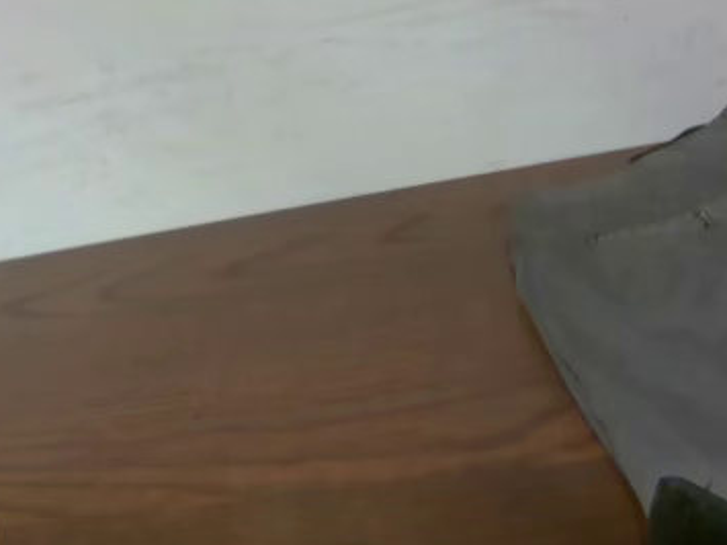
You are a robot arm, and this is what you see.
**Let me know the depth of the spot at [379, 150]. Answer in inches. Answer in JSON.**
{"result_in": 23.1}

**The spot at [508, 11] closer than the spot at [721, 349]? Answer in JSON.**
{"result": false}

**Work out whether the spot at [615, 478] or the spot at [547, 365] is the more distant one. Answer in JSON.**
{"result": "spot at [547, 365]"}

